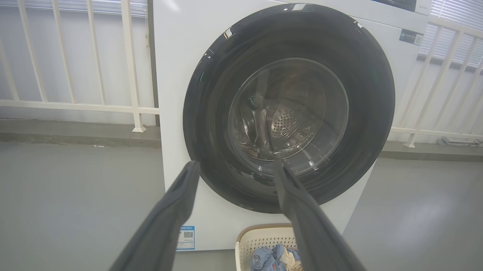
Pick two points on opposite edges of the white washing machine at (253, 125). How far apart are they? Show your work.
Actual span ≈ 50.7 cm
Endpoints: (160, 125), (390, 125)
Apparent span = 390 − 160 = 230 px
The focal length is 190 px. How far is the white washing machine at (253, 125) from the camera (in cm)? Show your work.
Depth = focal length × actual span / apparent span = 190 × 50.7 / 230 = 41.9 cm
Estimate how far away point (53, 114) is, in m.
1.117
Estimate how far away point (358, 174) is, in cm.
46.0
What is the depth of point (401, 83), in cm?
43.1
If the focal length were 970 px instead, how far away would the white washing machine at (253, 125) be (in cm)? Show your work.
Depth = focal length × actual span / apparent span = 970 × 50.7 / 230 = 213.8 cm
